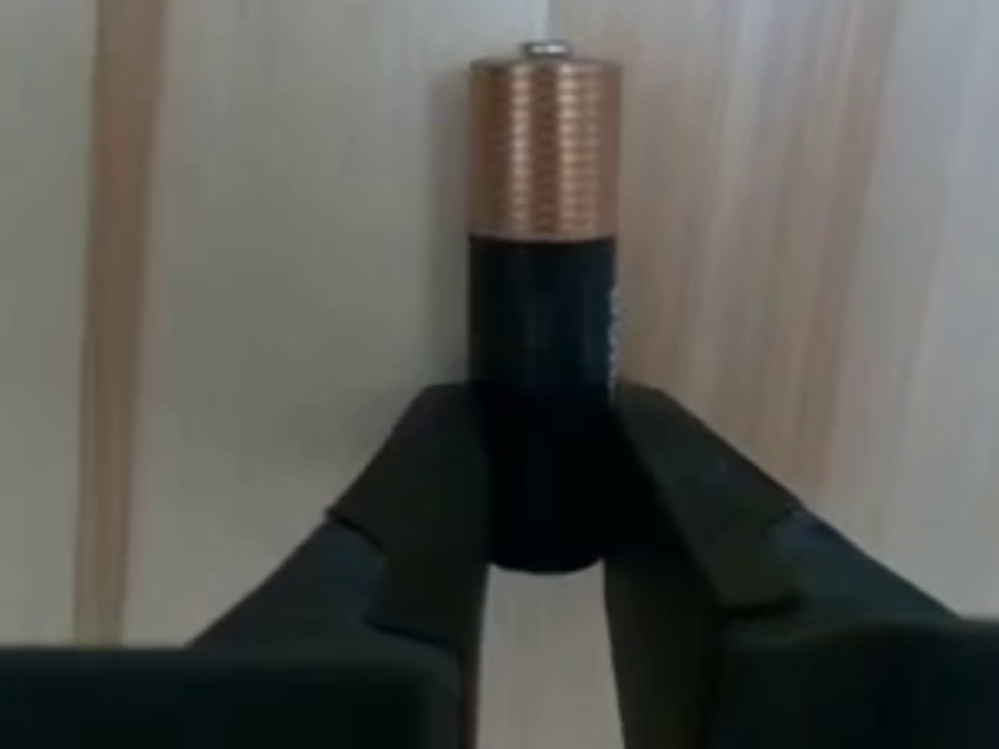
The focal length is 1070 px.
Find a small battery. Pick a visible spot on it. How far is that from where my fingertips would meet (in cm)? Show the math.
Where the fingertips would meet: pixel (512, 428), depth ≈ 10.9 cm
Small battery: pixel (547, 93), depth ≈ 9.2 cm
Ahead = object depth - fingertip depth = 9.2 - 10.9 = -1.7 cm
Right of the fingertips ≈ 0.1 cm
Down from the fingertips ≈ -3.2 cm
Total distance = √(ahead² + right² + down²) = √((-1.7)² + 0.1² + (-3.2)²) = 3.6 cm
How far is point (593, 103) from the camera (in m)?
0.093
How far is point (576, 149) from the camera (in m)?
0.093
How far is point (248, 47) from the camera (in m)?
0.097
